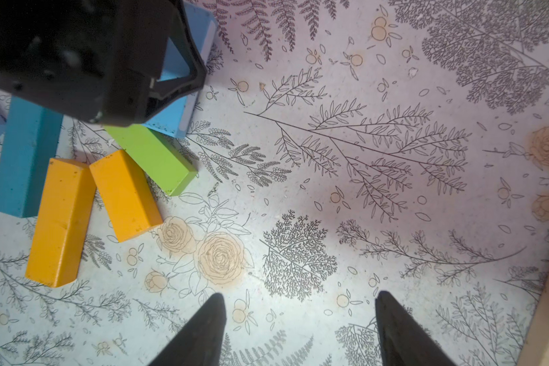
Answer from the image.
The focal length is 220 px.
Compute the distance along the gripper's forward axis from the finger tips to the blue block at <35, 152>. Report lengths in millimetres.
101

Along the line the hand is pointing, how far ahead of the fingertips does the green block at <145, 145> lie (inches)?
3.8

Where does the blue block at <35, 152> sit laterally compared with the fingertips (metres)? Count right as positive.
-0.208

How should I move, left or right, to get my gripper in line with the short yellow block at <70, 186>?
left

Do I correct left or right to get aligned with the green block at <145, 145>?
left

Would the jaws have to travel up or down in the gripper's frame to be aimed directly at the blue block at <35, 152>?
up

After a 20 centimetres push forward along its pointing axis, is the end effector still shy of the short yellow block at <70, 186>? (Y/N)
N.

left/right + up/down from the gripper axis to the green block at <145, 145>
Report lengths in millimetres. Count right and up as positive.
(-117, 35)

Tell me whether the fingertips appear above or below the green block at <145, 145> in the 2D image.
Below.

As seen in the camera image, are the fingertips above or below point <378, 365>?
Above.

